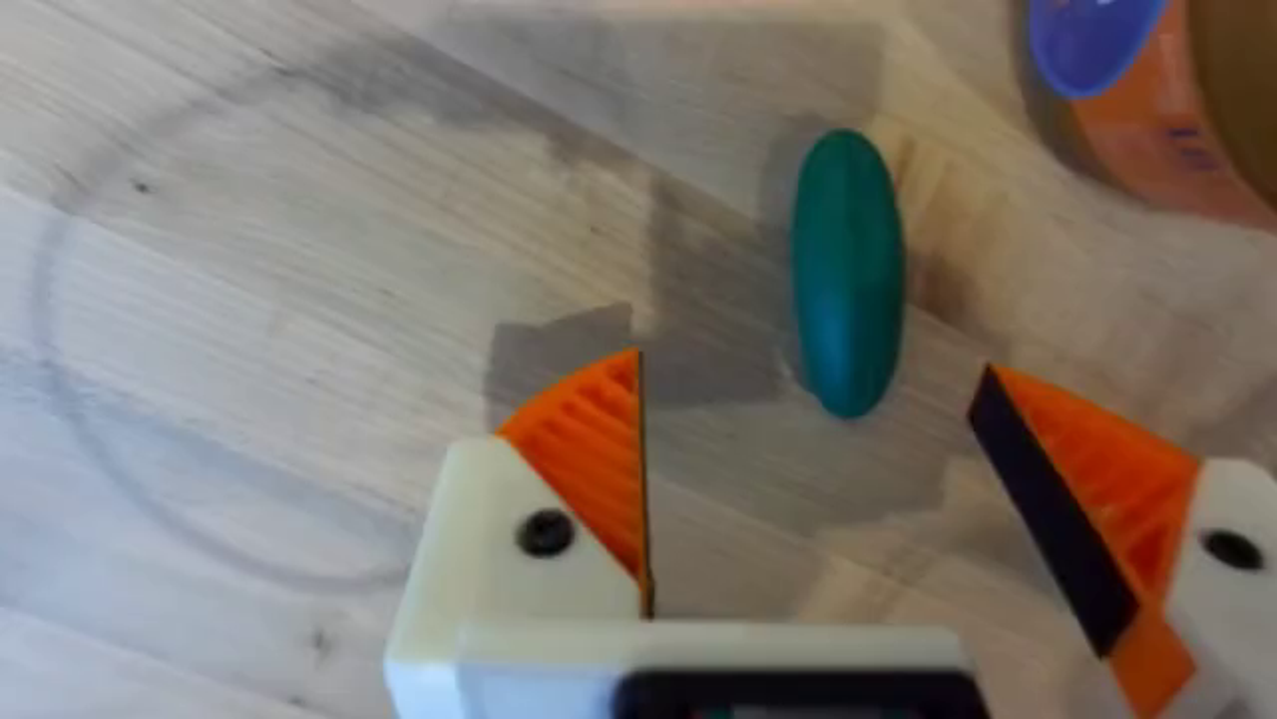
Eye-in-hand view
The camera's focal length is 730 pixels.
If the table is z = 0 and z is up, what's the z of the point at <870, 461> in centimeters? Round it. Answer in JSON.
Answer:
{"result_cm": 0}
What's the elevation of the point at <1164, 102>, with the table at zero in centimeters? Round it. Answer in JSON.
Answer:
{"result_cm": 6}
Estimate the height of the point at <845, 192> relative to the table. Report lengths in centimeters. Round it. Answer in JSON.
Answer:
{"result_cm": 3}
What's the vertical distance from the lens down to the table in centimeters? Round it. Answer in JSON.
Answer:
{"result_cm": 23}
